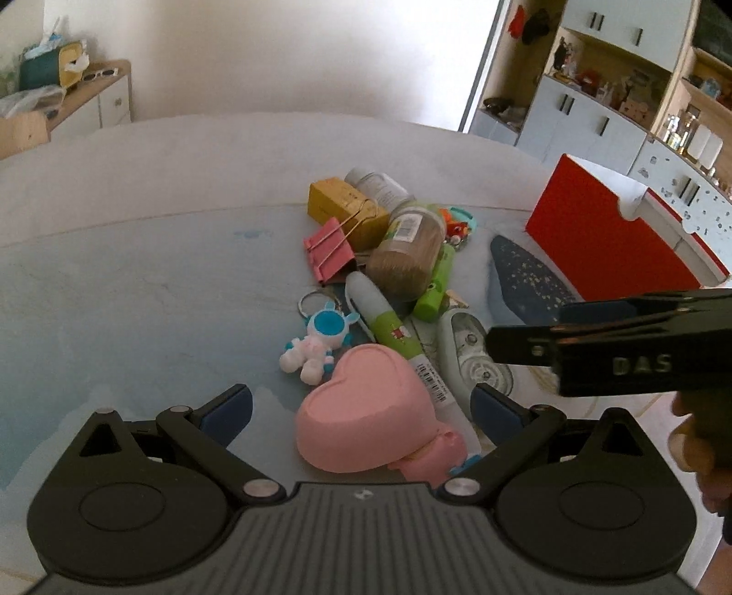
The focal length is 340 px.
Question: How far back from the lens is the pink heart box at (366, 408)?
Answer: Approximately 12.6 centimeters.

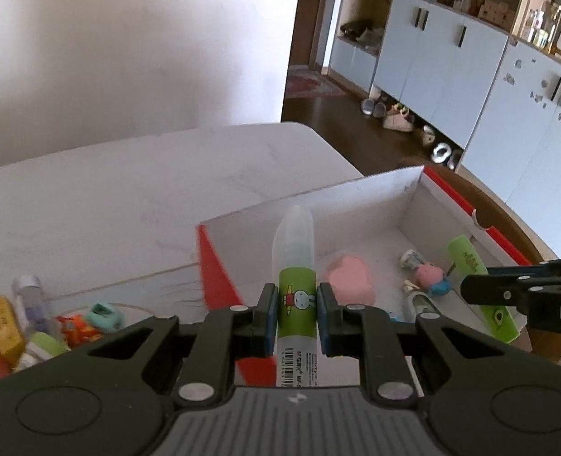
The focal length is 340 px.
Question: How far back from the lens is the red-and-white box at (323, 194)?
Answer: Approximately 31.1 centimeters.

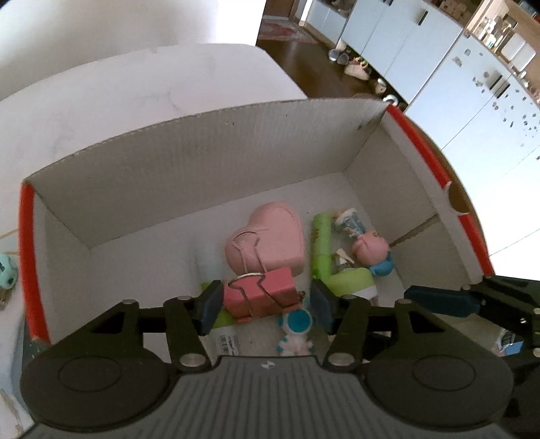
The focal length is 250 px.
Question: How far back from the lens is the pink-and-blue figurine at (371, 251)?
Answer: Approximately 18.6 centimeters.

